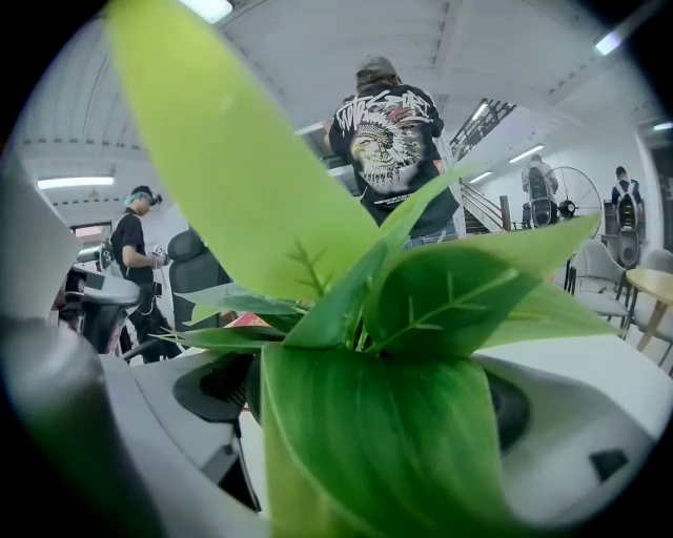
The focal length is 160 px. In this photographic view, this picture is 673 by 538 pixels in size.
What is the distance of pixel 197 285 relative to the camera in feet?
2.020

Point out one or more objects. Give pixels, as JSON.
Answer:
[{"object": "leaves", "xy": [353, 314]}]

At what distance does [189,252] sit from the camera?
2.126 ft

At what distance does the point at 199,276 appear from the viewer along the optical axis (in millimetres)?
618
